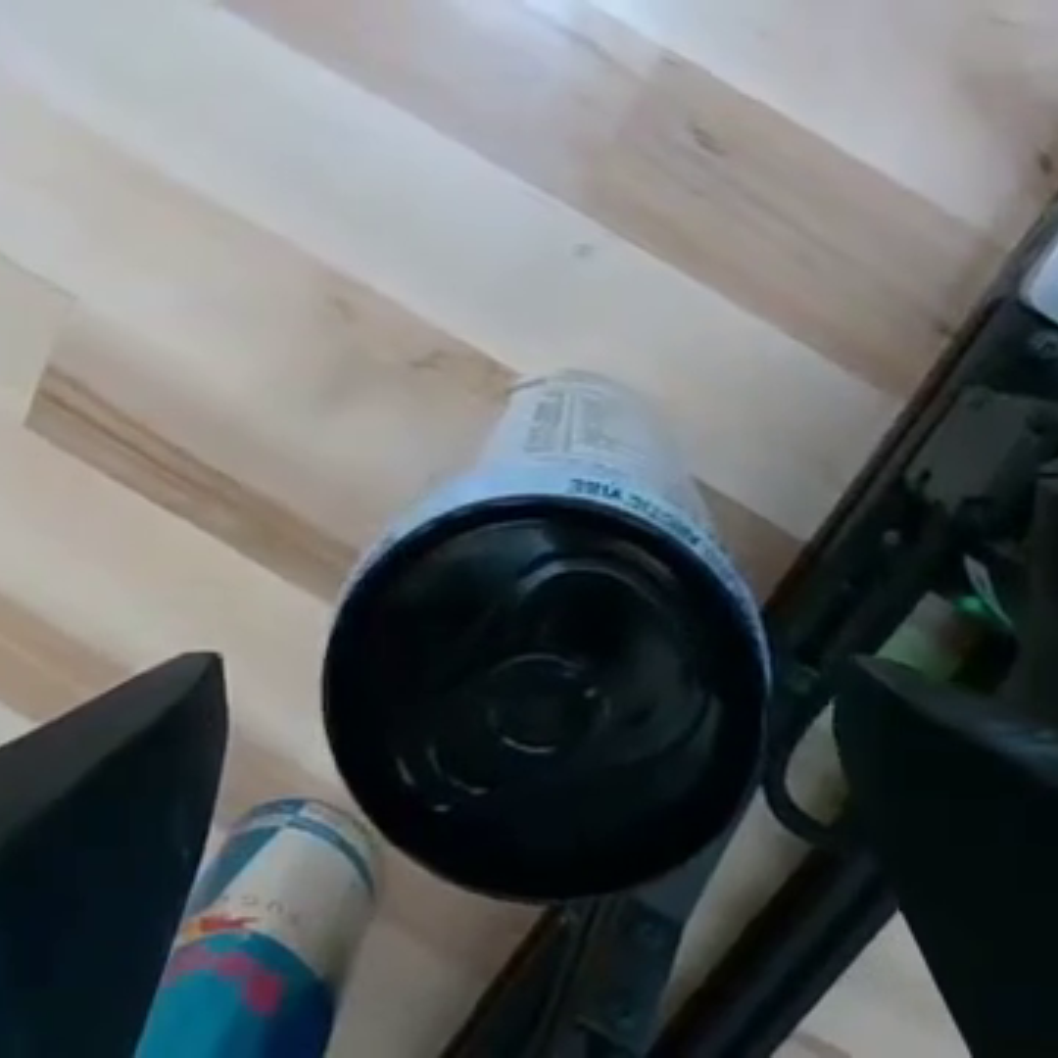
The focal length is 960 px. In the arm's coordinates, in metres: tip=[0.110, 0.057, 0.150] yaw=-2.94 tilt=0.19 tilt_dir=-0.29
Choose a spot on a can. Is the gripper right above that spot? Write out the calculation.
Can: pixel (551, 648)
Going straight down, the gripper lands at: (537, 678)
Gap right in the image ≈ 0.001 m
Gap up in the image ≈ 0.004 m
Image right, in the arm's axes = (cos(yaw), sin(yaw)) = (cos(-2.94), sin(-2.94)) = (-0.980, -0.200)
Image up, in the arm's axes = (-sin(yaw), cos(yaw)) = (0.200, -0.980)
Move = gap right × image right + gap up × image up = 0.001 × (-0.980, -0.200) + 0.004 × (0.200, -0.980) = (0.000, -0.004) m
Target = tip + move = (0.110, 0.057) + (0.000, -0.004) = (0.110, 0.053) m
Length of the move = √(0.000² + (-0.004)²) = 0.004 m
Lined up (within 0.02 m)? 0.004 < 0.02, so yes
